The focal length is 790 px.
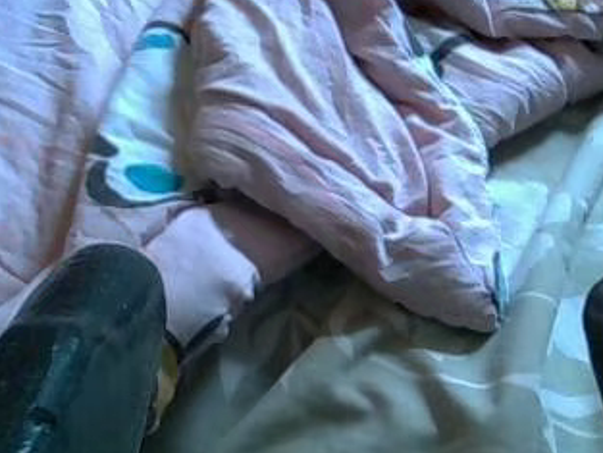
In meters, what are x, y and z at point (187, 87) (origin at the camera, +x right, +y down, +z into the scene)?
(-0.066, -0.080, 0.456)

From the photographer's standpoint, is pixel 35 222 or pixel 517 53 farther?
pixel 517 53

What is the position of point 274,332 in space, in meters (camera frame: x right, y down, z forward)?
(-0.014, 0.055, 0.401)

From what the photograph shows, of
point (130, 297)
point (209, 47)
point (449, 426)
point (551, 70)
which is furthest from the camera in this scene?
point (551, 70)

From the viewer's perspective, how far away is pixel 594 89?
514 millimetres

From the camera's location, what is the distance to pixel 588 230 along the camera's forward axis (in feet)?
1.499

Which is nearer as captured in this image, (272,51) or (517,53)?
(272,51)

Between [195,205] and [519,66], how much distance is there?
9.28 inches

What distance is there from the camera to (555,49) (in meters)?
0.505

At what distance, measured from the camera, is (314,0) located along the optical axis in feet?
1.502

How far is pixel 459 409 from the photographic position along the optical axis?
0.369 metres

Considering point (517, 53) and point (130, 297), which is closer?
point (130, 297)

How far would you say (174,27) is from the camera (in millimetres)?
499

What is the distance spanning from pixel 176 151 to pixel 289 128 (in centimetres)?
6.3

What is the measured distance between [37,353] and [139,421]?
0.024 meters

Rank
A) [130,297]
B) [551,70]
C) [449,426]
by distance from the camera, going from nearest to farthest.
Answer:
[130,297], [449,426], [551,70]

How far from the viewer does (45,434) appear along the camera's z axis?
0.063 m

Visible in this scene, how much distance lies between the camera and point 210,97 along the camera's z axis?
407mm

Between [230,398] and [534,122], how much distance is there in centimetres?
26.4

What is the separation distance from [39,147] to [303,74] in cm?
16.5

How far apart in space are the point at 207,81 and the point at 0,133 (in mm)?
144

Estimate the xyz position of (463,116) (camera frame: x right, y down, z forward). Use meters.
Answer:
(0.095, -0.064, 0.455)

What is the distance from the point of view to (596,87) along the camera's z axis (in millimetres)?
514
